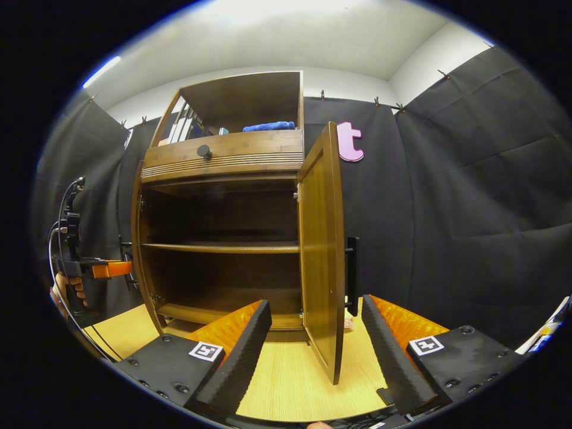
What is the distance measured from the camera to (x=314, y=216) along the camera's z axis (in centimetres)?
34.4

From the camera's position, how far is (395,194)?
0.945m

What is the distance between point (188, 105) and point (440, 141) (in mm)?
1376

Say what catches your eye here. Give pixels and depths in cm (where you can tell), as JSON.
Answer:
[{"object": "pale wooden floor", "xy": [291, 381]}, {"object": "double-door shoe cabinet", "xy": [220, 202], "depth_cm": 87.3}]

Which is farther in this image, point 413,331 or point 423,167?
point 423,167

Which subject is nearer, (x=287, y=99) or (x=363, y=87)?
(x=287, y=99)

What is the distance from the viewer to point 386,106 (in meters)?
1.061

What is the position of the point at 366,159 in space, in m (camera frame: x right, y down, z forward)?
(0.456, -0.363, 0.988)

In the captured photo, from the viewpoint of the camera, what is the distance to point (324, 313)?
282 millimetres

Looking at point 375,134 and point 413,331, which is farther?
point 375,134

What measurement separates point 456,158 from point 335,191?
89.9 centimetres

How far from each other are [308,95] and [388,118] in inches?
23.58

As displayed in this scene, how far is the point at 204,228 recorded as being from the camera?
2.798 ft

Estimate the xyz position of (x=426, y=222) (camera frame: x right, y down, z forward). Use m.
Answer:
(0.738, 0.045, 0.812)

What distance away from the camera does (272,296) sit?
76.4 centimetres

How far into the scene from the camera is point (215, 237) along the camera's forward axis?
85.0 cm

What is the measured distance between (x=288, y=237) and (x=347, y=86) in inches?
54.37

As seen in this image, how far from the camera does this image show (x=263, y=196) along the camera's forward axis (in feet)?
2.845
